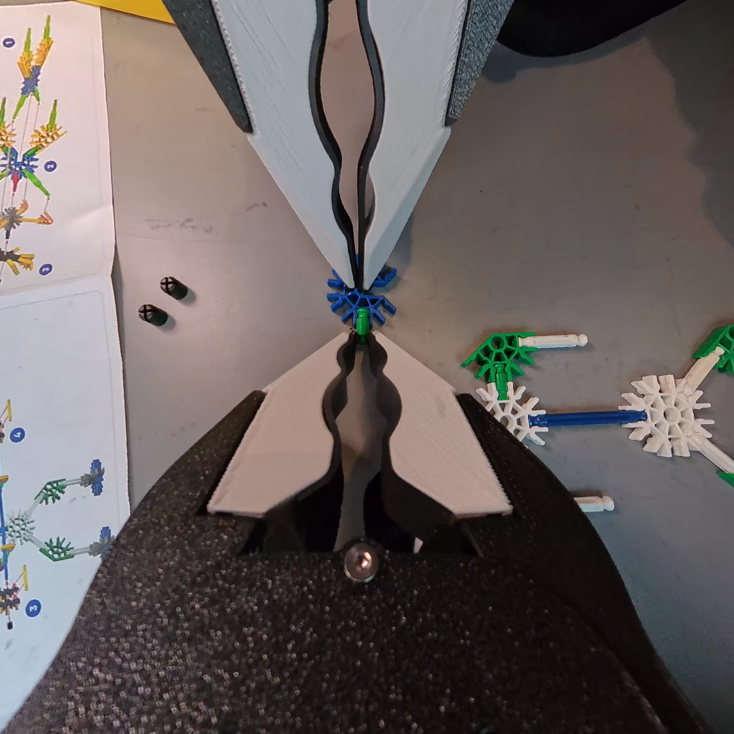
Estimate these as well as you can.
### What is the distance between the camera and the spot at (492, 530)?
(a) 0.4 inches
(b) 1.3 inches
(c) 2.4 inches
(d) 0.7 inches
c

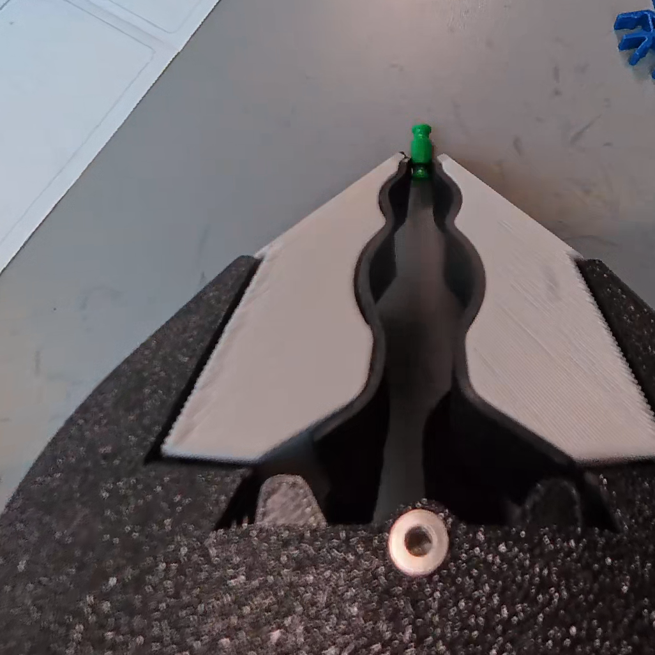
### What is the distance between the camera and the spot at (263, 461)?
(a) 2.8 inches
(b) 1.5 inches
a

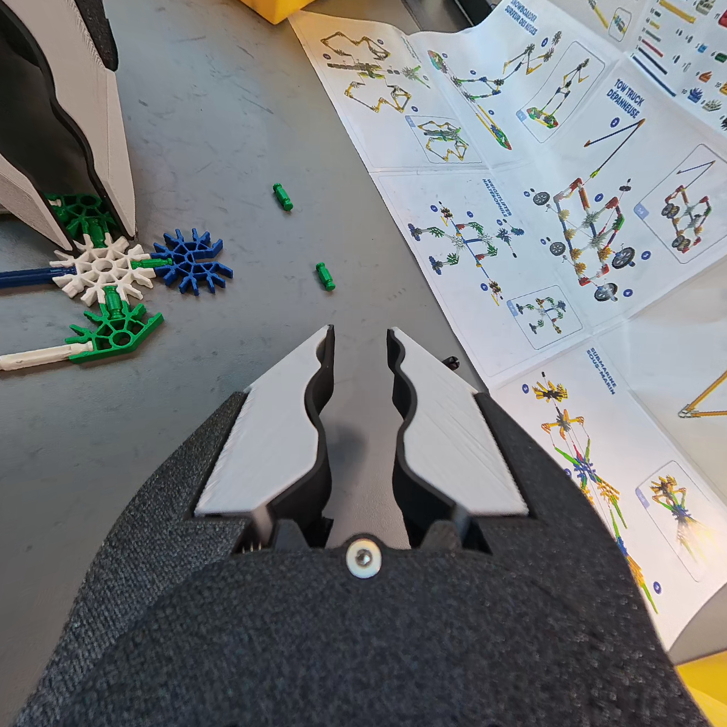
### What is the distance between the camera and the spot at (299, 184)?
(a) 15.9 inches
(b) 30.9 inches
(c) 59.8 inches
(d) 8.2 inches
d

